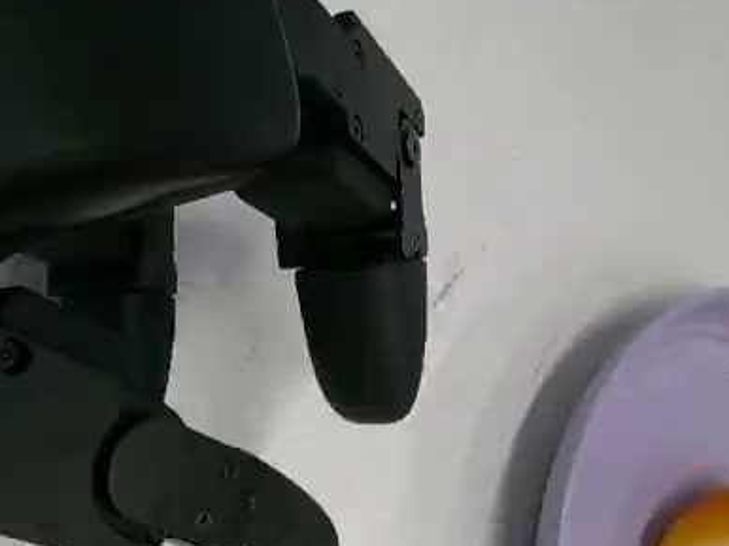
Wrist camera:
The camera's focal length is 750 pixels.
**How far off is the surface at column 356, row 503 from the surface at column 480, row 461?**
46 mm

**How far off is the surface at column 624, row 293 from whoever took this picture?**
277 mm

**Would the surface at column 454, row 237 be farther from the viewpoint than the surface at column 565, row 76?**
nope

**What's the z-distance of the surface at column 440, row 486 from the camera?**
224 mm

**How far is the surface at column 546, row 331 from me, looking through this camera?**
255 mm

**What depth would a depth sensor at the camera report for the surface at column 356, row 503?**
209 mm

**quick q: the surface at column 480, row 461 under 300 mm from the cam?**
yep

